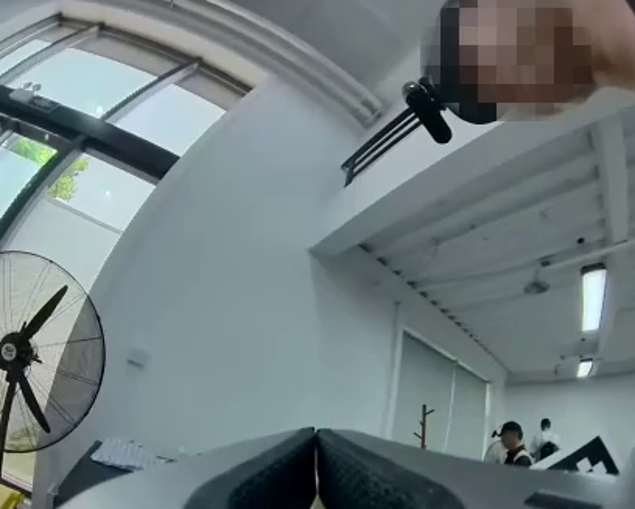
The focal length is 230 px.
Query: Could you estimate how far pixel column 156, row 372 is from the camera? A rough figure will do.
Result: 4 feet
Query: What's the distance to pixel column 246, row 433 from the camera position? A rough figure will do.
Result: 4 feet
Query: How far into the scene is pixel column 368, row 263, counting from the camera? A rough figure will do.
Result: 9 feet
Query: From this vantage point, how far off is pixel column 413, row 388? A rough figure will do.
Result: 9 feet
